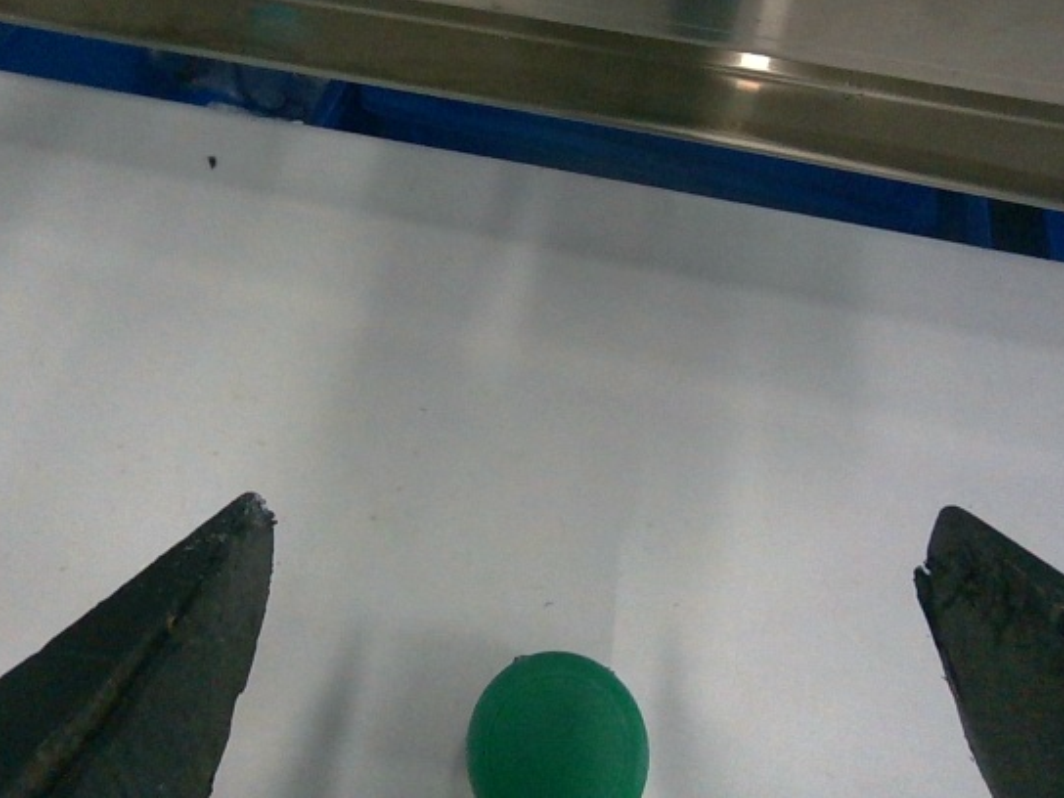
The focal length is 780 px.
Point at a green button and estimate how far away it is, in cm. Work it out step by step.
Location: (556, 730)
Edges: (470, 724), (642, 724)
Span in pixels = 642 - 470 = 172 px
Physical span ≈ 3.6 cm
Depth = focal length * physical span / span in pixels = 780 * 3.6 / 172 = 16.3 cm
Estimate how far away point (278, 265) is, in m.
0.302
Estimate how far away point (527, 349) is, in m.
0.286
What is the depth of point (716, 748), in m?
0.227
